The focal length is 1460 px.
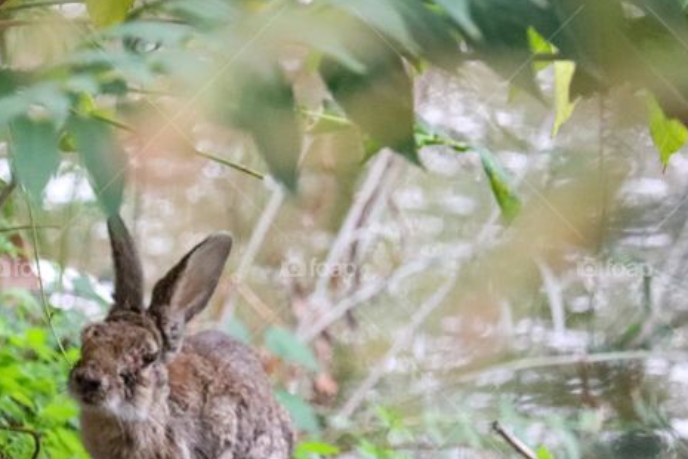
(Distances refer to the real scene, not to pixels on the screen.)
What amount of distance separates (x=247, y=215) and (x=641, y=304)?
16.3 feet

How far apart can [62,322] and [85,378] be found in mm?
1637

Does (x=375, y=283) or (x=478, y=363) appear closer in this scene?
(x=478, y=363)

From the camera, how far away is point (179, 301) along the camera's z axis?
4945mm

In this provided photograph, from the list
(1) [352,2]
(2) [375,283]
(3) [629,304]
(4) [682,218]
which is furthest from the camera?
(2) [375,283]

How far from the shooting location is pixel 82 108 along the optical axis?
1794mm

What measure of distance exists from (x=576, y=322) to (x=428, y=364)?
14.2 feet

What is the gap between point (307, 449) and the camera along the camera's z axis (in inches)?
249

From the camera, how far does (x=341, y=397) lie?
8.61 metres

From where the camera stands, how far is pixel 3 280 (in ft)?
23.6

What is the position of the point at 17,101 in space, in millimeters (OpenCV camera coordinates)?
(-330, -129, 1469)

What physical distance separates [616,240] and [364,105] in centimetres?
72

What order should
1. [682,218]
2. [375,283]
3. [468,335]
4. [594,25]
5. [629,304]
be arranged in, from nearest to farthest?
[594,25] < [682,218] < [629,304] < [468,335] < [375,283]

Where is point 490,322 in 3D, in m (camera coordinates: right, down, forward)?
(0.46, 0.29, 4.56)

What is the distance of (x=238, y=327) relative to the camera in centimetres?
733

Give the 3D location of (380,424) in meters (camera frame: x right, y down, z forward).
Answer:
(0.20, 1.04, 7.75)

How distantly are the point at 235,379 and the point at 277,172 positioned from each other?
3.89 meters

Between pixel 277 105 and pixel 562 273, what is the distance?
1342 mm

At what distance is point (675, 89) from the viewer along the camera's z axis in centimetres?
204

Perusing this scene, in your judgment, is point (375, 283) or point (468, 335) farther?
point (375, 283)

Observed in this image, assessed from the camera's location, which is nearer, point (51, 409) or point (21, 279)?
point (51, 409)

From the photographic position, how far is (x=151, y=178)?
84.5 inches

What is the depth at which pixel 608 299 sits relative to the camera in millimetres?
3679
